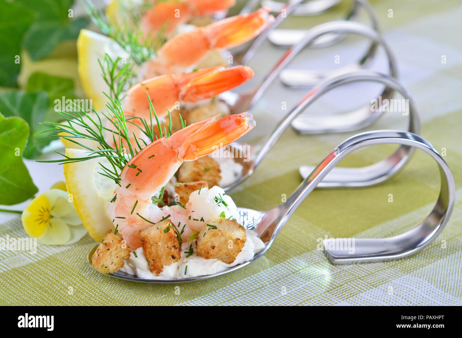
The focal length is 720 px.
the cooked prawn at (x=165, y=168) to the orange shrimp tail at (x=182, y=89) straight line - 5.0 centimetres
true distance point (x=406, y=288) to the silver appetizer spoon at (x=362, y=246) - 2.3 centimetres
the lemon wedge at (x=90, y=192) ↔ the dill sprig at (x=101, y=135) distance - 2.0 centimetres
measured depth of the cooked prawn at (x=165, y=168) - 22.1 centimetres
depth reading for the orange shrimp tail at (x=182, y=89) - 26.2 centimetres
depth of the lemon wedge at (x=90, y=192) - 23.6 centimetres
